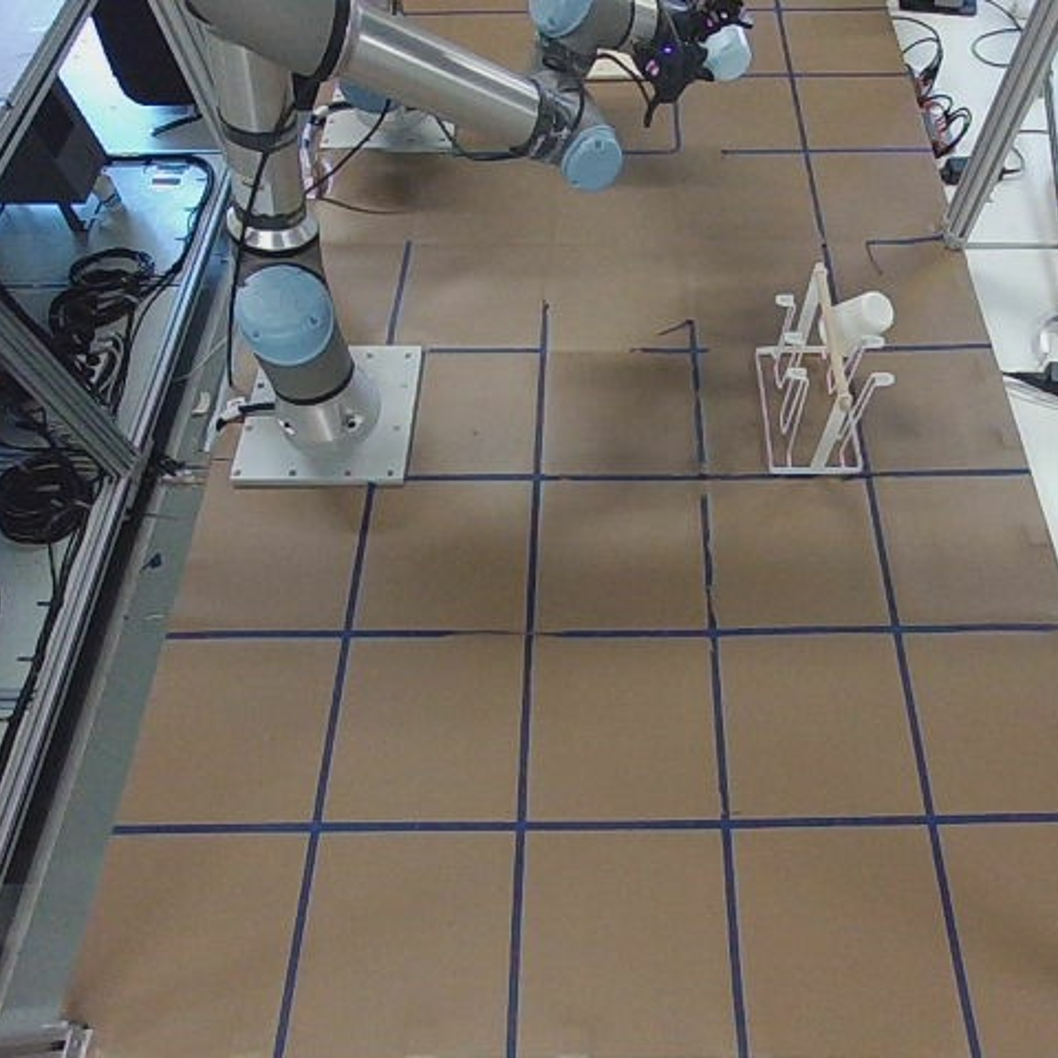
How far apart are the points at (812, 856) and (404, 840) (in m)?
0.47
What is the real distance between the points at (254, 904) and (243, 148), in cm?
87.0
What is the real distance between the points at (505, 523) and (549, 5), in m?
0.64
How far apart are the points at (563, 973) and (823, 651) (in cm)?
48.5
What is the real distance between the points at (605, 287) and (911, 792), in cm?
89.5
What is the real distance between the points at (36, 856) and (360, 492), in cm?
123.4
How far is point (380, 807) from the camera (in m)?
0.96
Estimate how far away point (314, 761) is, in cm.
98.3
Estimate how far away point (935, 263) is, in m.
1.38
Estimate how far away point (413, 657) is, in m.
1.05
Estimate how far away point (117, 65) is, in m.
2.77
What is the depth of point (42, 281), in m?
2.29
